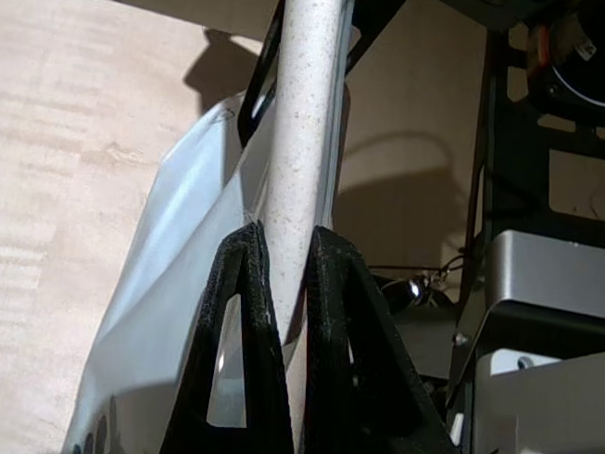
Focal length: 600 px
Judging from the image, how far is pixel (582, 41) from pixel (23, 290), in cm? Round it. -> ~42 cm
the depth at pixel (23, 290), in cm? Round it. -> ~25 cm
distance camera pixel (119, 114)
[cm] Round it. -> ~29 cm
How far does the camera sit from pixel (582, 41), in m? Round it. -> ~0.46 m
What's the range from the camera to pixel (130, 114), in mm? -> ~292 mm
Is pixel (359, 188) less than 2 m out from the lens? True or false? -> True
